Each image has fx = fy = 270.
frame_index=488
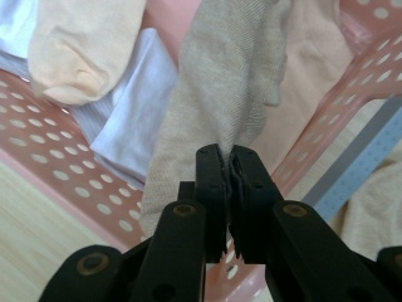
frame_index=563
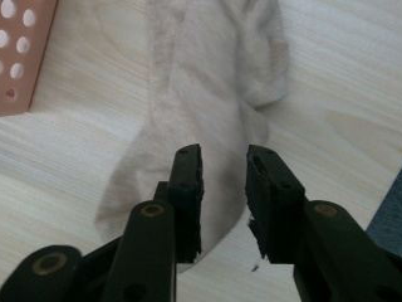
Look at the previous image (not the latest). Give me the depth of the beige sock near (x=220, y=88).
0.113 meters.
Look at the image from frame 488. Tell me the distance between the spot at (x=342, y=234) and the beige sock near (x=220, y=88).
0.170 meters.
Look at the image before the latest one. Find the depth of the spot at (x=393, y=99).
0.130 meters.
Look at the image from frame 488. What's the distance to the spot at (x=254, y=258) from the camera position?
0.081 meters.
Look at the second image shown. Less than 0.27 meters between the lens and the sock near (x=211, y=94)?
Yep.
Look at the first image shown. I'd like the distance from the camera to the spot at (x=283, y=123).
0.200 meters.
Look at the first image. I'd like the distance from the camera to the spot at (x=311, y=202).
0.134 meters.
